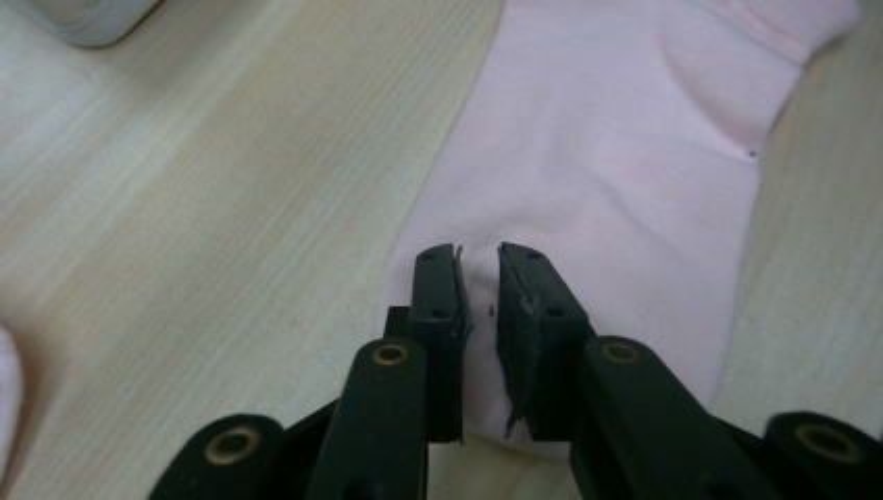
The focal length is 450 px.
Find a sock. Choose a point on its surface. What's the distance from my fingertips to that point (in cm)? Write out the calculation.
Where the fingertips would meet: pixel (479, 280), depth ≈ 11.4 cm
Sock: pixel (596, 169), depth ≈ 12.3 cm
Forward = object depth − fingertip depth = 12.3 − 11.4 = 0.9 cm
Right of the fingertips ≈ 3.3 cm
Down from the fingertips ≈ -3.0 cm
Distance = √(forward² + right² + down²) = √(0.9² + 3.3² + (-3.0)²) = 4.5 cm
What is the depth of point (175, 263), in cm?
12.4
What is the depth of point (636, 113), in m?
0.128
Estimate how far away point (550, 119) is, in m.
0.129
